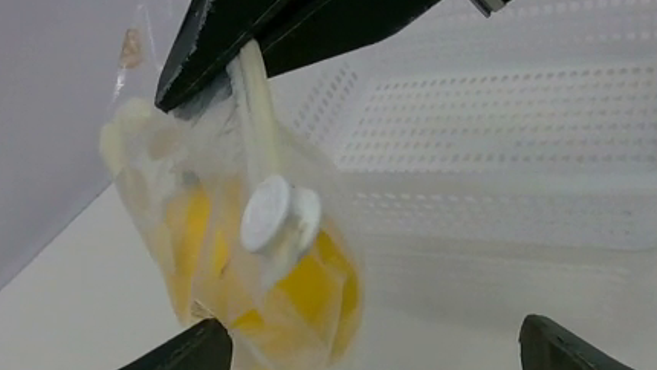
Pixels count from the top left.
How should the gripper move sideways to get away from the fake food seen at column 317, row 294: to the left or to the right? Answer in JSON. Answer: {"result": "right"}
On screen, must the fake food seen at column 317, row 294 move down or up to reach the white slider seen at column 278, row 217? Answer in JSON. Answer: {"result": "up"}
So in this frame, is the white slider seen at column 278, row 217 off to the left or the right of the gripper? Answer in JSON. Answer: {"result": "left"}
